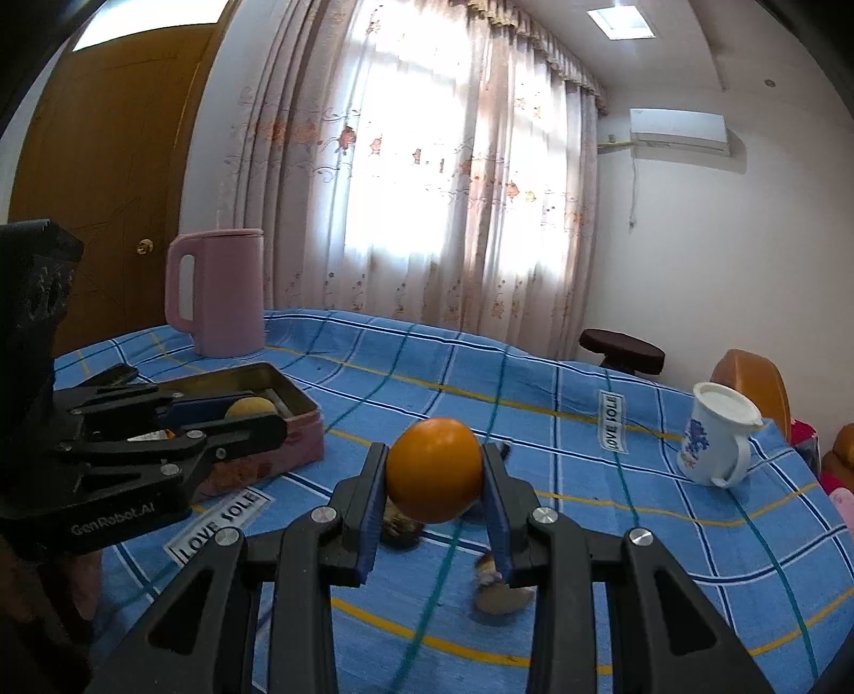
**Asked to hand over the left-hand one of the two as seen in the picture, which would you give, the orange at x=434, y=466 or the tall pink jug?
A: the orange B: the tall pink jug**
B

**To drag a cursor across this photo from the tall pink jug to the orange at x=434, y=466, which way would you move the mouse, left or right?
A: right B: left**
A

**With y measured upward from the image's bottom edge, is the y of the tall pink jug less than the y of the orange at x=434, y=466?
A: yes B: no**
B

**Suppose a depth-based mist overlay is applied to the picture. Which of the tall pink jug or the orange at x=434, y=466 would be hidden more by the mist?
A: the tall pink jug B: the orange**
A

